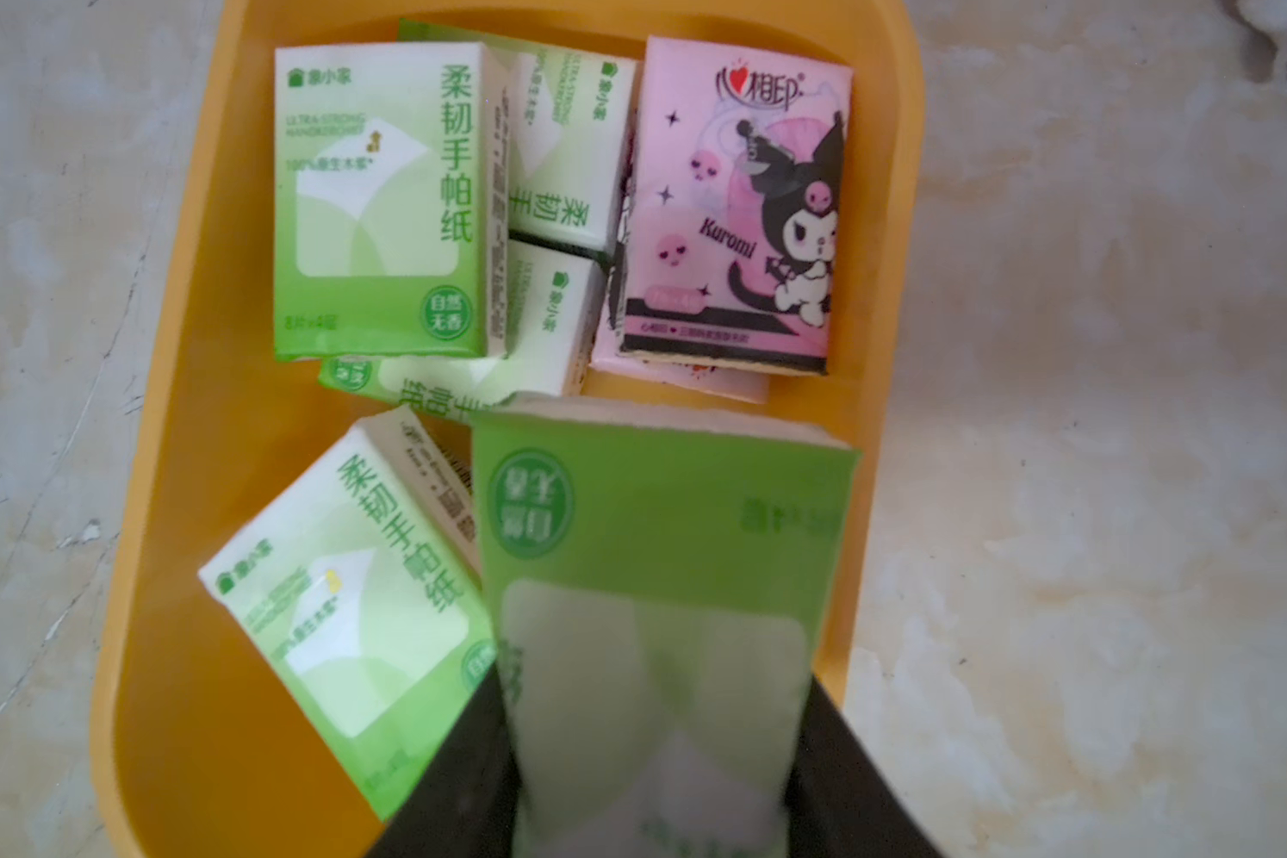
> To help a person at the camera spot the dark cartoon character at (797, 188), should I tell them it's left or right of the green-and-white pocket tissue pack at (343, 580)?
right
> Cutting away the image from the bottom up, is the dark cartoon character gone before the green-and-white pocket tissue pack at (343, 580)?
no
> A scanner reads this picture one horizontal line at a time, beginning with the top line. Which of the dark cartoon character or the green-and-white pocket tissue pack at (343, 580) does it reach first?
the dark cartoon character
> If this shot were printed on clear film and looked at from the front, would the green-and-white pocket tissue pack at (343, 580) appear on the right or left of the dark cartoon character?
left
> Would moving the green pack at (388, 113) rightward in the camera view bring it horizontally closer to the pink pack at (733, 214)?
yes
